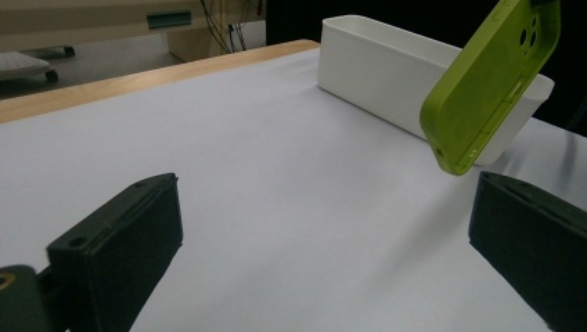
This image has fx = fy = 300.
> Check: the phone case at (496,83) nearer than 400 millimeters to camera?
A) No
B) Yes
B)
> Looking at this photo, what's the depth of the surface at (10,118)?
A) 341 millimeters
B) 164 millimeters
A)
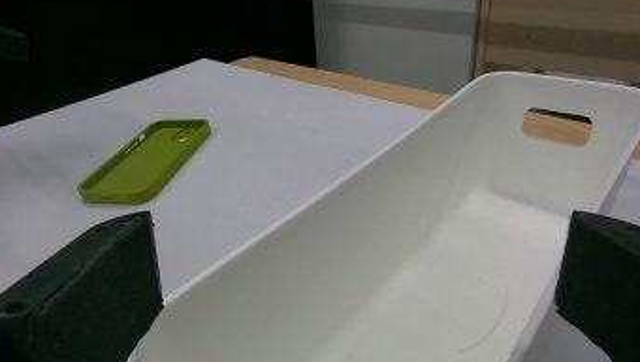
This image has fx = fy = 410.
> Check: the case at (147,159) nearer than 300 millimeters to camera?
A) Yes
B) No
B)
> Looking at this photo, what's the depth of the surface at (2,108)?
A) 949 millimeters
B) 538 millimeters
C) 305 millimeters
A)
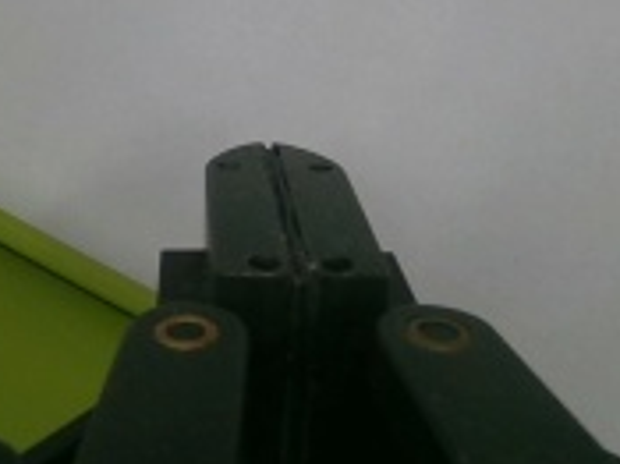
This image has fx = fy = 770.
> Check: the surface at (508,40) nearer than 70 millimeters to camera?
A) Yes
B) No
B)
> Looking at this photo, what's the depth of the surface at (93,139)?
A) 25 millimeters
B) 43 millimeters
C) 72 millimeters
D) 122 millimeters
D)
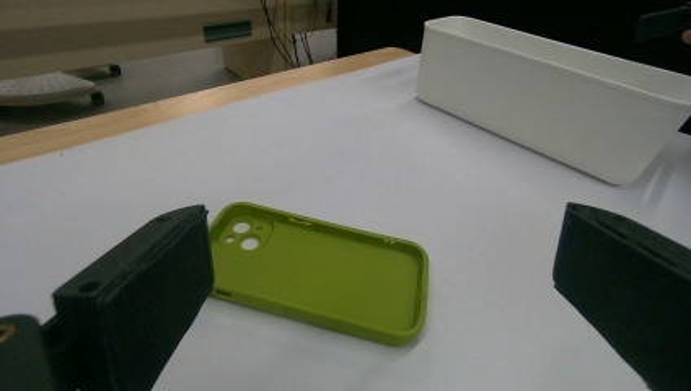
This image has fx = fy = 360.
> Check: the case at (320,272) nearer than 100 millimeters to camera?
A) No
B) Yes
A)
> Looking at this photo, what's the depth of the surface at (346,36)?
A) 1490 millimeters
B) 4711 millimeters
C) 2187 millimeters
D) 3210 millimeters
A)
